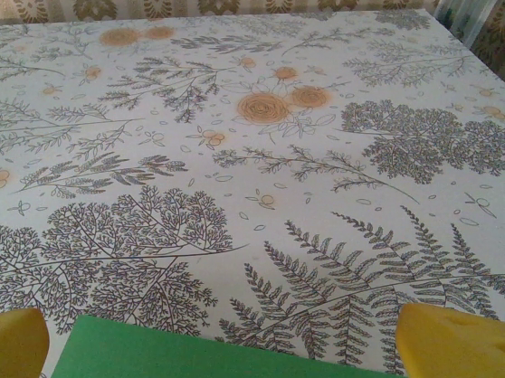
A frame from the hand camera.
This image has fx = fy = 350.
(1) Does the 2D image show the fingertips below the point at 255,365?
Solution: no
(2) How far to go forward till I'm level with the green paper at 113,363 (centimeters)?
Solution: 4.0
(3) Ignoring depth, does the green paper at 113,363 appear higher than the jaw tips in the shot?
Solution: no
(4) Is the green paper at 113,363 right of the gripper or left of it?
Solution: left
